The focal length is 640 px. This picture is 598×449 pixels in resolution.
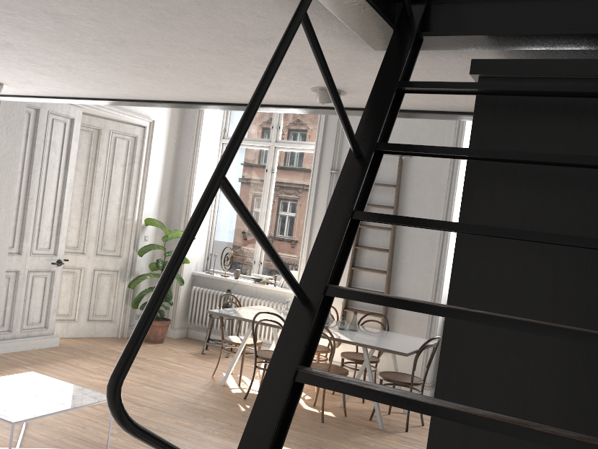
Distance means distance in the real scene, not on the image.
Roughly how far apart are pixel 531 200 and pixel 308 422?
14.3 feet

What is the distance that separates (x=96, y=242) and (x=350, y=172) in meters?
6.88

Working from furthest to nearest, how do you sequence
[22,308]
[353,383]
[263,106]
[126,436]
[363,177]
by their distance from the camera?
1. [22,308]
2. [126,436]
3. [263,106]
4. [363,177]
5. [353,383]

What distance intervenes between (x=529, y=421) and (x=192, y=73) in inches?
96.4

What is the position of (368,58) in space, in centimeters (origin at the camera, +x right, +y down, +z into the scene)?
(27, -66, 255)

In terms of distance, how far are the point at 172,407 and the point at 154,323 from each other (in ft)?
8.85

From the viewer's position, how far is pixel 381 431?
5871mm

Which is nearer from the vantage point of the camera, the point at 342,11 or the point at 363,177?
the point at 363,177

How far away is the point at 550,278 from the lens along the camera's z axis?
192 cm

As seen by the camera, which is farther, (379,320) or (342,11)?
(379,320)

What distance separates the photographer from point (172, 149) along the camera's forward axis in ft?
29.6

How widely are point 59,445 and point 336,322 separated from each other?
336cm

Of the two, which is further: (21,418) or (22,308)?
(22,308)

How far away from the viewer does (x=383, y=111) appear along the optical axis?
77.5 inches

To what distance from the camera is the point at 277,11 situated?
214 centimetres

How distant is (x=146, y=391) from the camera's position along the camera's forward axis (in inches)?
242

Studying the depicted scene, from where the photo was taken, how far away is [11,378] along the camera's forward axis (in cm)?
465

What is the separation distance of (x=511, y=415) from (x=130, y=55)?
230 cm

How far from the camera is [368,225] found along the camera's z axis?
7693mm

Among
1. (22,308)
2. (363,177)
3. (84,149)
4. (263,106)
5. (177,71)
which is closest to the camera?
(363,177)

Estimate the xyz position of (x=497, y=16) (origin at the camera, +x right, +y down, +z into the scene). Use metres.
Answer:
(0.64, -0.67, 2.08)

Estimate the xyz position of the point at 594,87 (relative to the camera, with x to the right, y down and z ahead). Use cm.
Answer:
(81, -37, 176)

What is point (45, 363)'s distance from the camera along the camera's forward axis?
6688 millimetres
